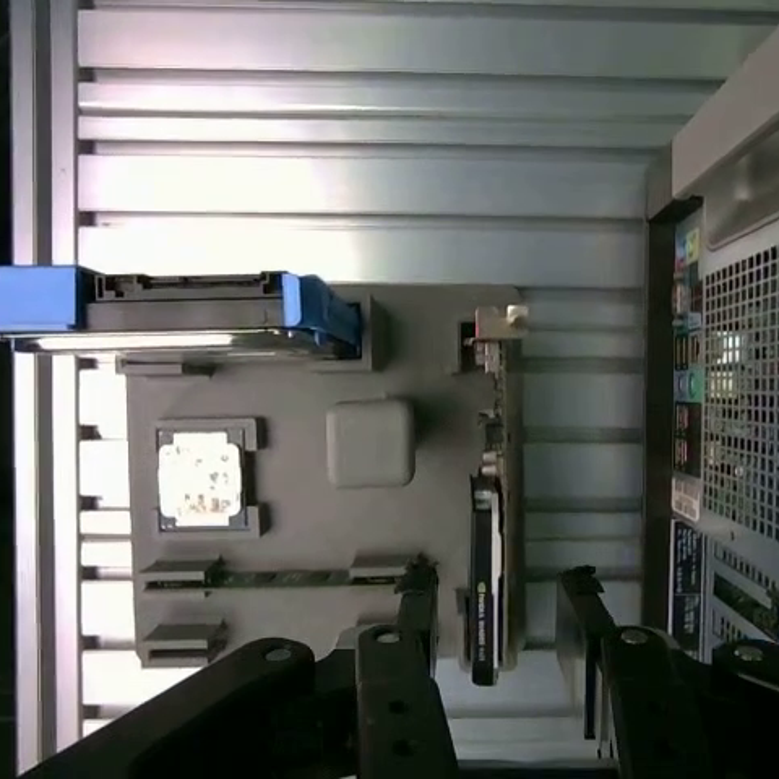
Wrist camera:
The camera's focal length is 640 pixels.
I need the width of the square metal-framed processor socket at (203,455). (Unit: centimeters)

5.0 centimeters

What depth does the camera see the square metal-framed processor socket at (203,455) at (centimeters)?

34.1 centimeters

